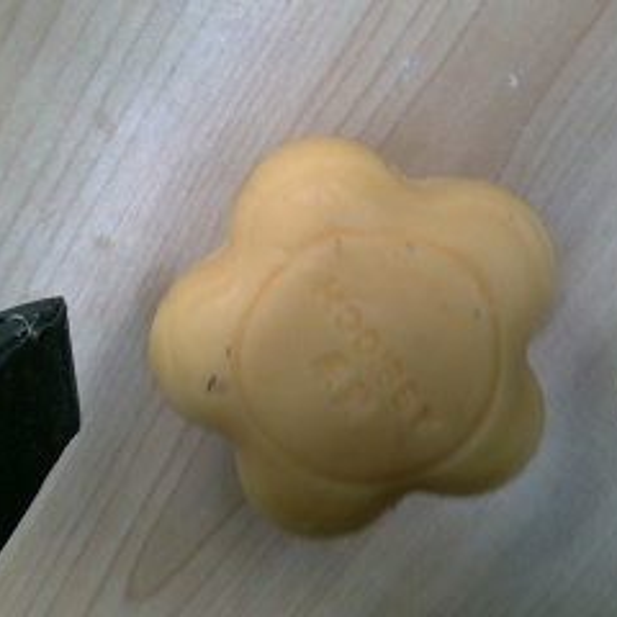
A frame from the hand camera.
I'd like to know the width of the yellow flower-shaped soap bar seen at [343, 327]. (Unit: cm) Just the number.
6
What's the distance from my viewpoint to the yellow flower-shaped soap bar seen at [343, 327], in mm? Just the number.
79
